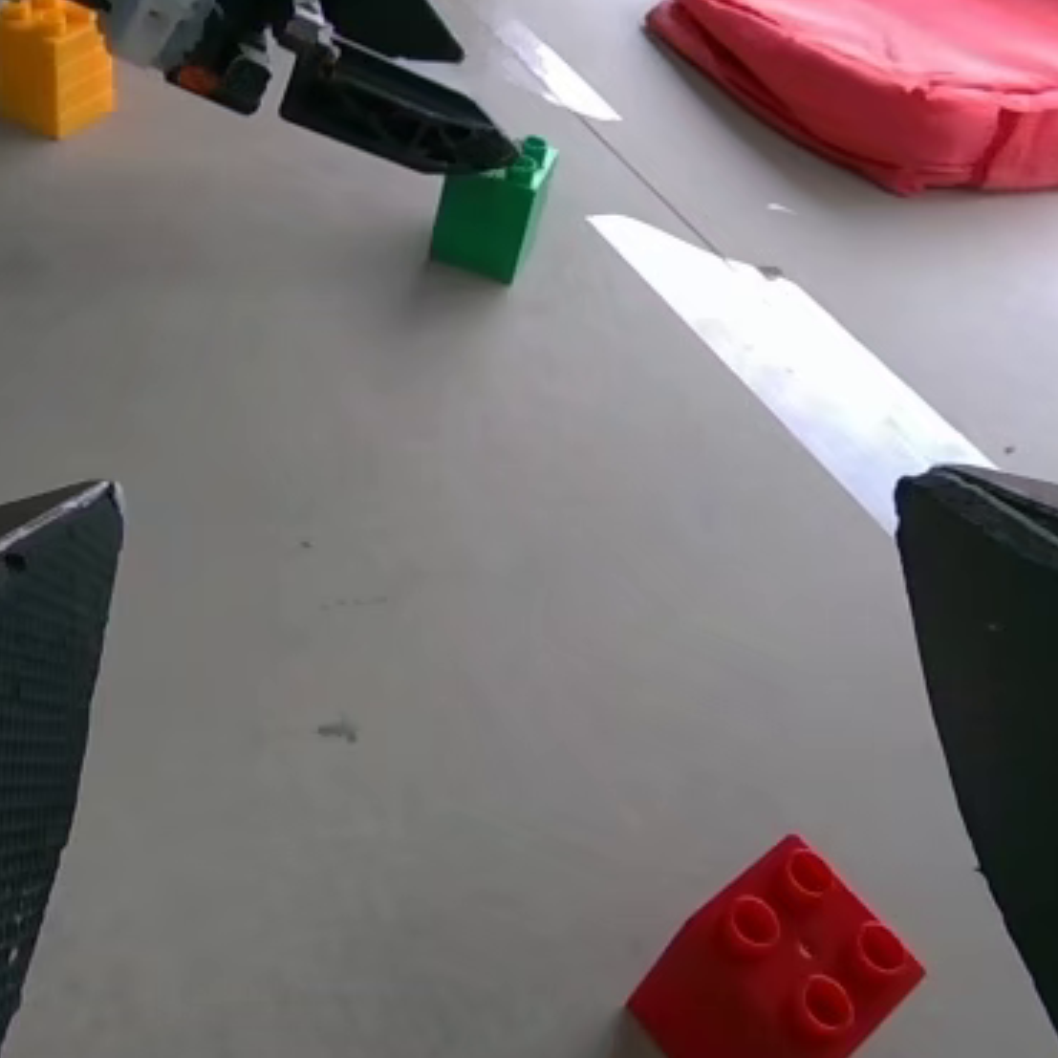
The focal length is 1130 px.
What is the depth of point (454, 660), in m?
0.26
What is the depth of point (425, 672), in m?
0.26
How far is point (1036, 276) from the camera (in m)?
0.43
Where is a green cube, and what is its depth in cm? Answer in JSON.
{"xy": [485, 216], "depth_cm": 36.1}
